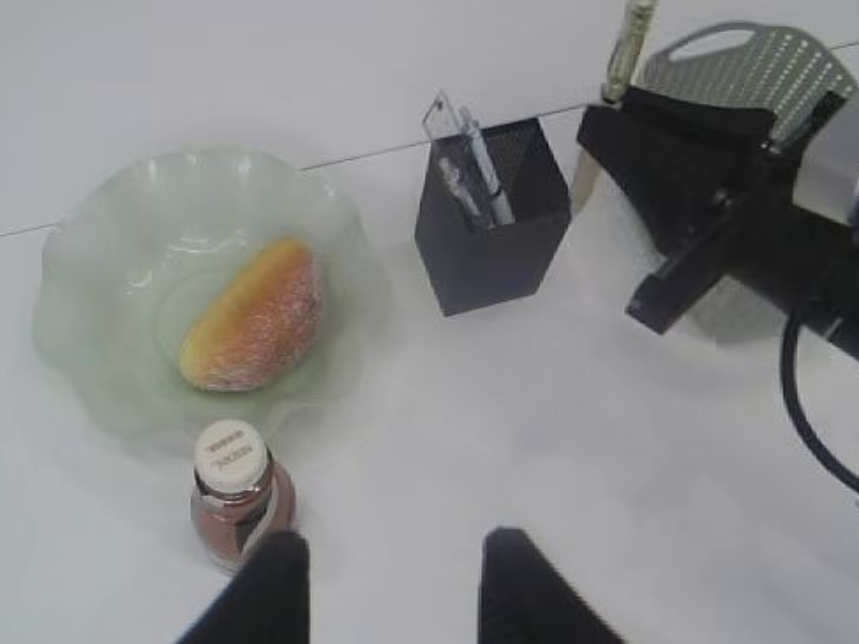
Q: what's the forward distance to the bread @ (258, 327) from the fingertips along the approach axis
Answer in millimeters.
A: About 404 mm.
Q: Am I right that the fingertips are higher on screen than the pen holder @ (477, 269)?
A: No.
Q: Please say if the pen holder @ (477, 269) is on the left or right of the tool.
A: Right.
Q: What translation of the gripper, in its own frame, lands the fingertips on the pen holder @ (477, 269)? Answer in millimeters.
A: Right by 57 mm, down by 70 mm and forward by 440 mm.
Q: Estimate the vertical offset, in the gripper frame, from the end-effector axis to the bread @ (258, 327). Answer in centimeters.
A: Down by 9.7 cm.
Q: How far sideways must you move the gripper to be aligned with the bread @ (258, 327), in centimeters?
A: Left by 8.0 cm.
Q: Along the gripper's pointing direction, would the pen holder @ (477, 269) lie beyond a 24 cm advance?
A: Yes.
